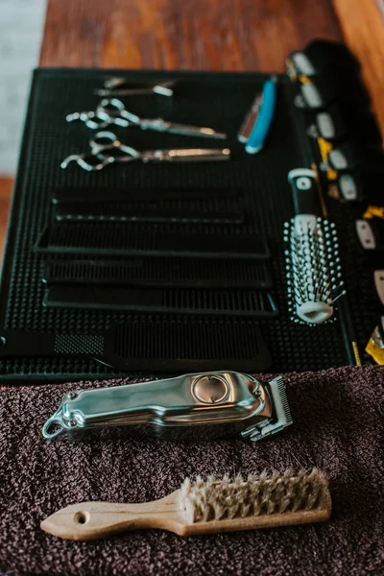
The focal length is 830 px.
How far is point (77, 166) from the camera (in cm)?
79.0
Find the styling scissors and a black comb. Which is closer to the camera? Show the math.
Styling scissors: pixel (129, 154), depth: about 80.4 cm
Black comb: pixel (162, 300), depth: about 68.9 cm
Compare the depths: 68.9 < 80.4
Answer: black comb
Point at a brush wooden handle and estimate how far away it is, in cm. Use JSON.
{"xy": [158, 518], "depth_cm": 54.5}
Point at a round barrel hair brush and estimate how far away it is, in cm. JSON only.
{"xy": [311, 254], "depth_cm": 70.9}
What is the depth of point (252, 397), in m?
0.58
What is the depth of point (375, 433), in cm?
60.8
